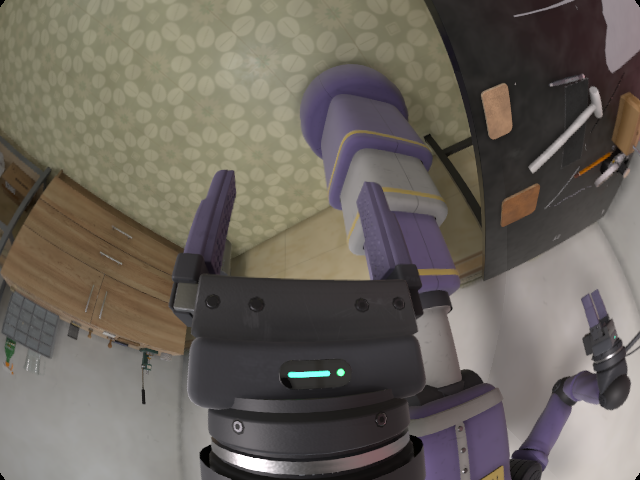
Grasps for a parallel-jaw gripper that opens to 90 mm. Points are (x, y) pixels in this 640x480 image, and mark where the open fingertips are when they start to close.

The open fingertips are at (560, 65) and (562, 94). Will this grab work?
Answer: Yes

